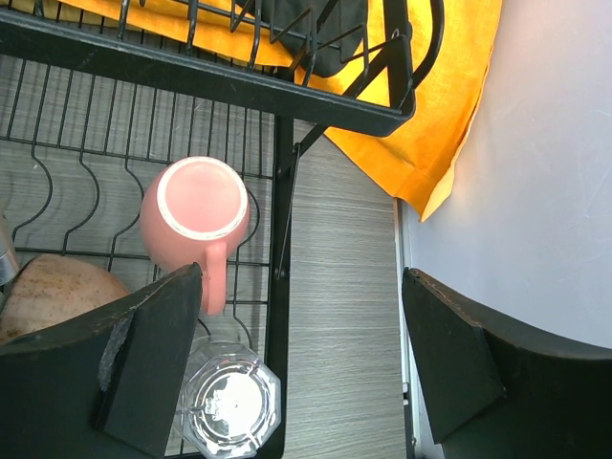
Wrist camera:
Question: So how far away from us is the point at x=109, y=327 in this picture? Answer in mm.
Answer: Roughly 83 mm.

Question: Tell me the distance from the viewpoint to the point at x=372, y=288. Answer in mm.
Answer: Roughly 422 mm from the viewpoint.

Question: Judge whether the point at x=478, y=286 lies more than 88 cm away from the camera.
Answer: Nope

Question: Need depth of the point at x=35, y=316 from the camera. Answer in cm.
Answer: Depth: 19.2 cm.

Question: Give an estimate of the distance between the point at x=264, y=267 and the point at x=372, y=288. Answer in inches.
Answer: Approximately 5.0 in.

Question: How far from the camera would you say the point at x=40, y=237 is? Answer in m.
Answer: Close to 0.308 m.

